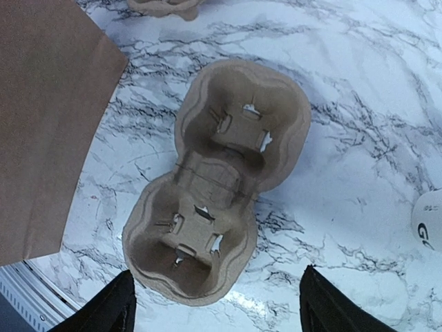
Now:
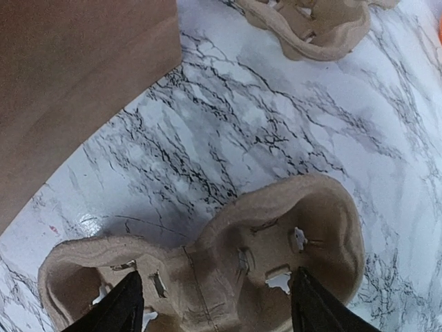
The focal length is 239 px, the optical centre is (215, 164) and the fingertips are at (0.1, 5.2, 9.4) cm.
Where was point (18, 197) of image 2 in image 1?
[66, 193]
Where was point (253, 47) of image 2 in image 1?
[166, 28]
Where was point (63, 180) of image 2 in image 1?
[90, 161]
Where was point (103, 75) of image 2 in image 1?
[84, 81]
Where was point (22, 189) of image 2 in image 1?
[67, 184]
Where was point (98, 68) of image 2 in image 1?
[79, 77]
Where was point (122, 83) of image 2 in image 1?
[99, 84]
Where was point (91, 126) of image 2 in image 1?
[94, 119]
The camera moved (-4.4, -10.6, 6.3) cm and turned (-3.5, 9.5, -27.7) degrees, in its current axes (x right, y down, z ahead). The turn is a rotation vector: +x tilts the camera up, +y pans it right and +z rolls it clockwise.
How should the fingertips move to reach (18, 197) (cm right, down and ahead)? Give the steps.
Same point in image 1: (66, 193)
Lens distortion: too large to triangulate
Depth: about 13.8 cm
Right of the camera: about -15.1 cm
Down from the camera: about 2.5 cm
From the fingertips = (right, down, depth) - fingertips = (-15.1, 2.5, 13.8) - (0.1, 5.2, 9.4) = (-15.2, -2.7, 4.4) cm
Is that point where the fingertips would close? no
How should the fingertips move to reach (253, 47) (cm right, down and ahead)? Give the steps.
Same point in image 1: (166, 28)
Lens distortion: too large to triangulate
Depth: about 17.8 cm
Right of the camera: about 3.1 cm
Down from the camera: about -9.5 cm
From the fingertips = (right, down, depth) - fingertips = (3.1, -9.5, 17.8) - (0.1, 5.2, 9.4) = (3.0, -14.7, 8.4) cm
Is that point where the fingertips would close? no
